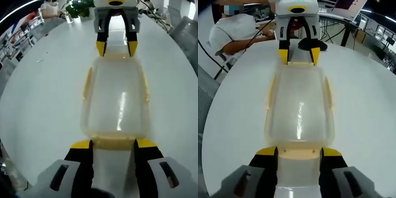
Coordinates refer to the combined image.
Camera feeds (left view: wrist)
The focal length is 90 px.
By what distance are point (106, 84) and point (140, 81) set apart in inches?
2.65

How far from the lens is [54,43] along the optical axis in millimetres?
380

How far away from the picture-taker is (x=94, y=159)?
0.116 metres

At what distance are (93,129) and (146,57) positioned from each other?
215 millimetres

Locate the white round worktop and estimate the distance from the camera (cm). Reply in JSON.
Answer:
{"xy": [40, 107], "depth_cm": 18.6}

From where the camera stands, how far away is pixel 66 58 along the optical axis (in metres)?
0.249

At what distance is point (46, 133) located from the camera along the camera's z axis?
15.3 cm

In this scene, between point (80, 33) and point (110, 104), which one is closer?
point (110, 104)

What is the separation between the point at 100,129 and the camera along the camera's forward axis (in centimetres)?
13.5

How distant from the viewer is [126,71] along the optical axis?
0.572 feet

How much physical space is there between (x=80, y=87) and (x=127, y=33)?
15.5cm

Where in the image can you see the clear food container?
(117, 101)

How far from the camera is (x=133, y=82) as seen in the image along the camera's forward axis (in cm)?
16.0

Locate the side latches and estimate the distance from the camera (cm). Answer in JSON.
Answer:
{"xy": [87, 82], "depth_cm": 18.2}

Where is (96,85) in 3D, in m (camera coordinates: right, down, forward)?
(-0.006, -0.026, 0.173)

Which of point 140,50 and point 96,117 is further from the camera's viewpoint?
point 140,50

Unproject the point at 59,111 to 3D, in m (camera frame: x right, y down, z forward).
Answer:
(-0.083, 0.025, 0.168)

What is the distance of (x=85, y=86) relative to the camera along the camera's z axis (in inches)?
7.01

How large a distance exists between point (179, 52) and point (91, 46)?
1.037ft

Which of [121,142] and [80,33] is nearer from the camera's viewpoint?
[121,142]
